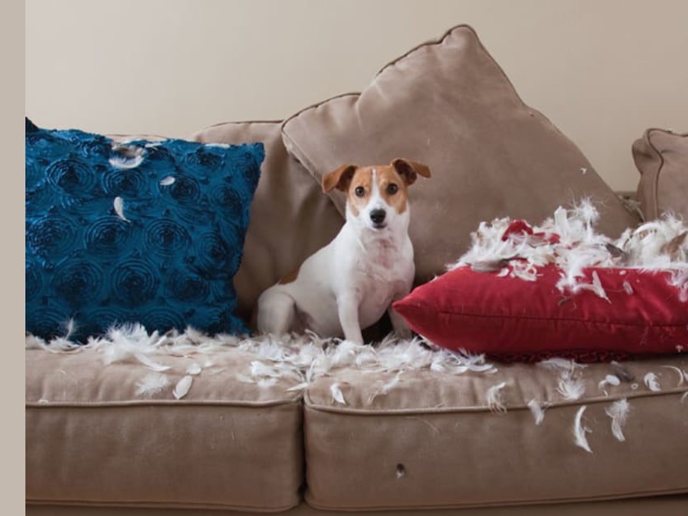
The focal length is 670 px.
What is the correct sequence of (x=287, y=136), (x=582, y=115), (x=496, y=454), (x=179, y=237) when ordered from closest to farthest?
(x=496, y=454) < (x=179, y=237) < (x=287, y=136) < (x=582, y=115)

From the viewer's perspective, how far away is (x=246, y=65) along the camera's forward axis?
6.67ft

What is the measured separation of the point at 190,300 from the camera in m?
1.35

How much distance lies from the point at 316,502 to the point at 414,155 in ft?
2.87

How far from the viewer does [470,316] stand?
1001 millimetres

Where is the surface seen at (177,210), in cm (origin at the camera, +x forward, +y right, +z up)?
(139, -34, 10)

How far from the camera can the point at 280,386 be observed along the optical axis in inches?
39.9

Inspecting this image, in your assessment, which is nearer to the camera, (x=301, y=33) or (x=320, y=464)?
(x=320, y=464)

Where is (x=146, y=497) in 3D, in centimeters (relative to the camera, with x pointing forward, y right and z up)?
(98, -29, -35)

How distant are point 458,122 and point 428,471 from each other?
35.8 inches

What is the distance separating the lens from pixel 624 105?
1.97 m

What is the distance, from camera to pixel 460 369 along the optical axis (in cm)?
103

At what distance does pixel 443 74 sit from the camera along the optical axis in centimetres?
164

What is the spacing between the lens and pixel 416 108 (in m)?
1.60

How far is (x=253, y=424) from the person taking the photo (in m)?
0.97

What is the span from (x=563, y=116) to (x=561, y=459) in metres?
1.32

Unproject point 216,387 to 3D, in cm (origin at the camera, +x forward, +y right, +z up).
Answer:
(101, -19, -19)

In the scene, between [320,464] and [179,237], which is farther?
[179,237]

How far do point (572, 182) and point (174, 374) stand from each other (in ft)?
3.31

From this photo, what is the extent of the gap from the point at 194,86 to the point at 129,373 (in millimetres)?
1239

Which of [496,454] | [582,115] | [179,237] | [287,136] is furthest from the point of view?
[582,115]

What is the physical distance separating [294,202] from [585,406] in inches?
36.2

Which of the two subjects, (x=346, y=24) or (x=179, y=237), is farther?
(x=346, y=24)
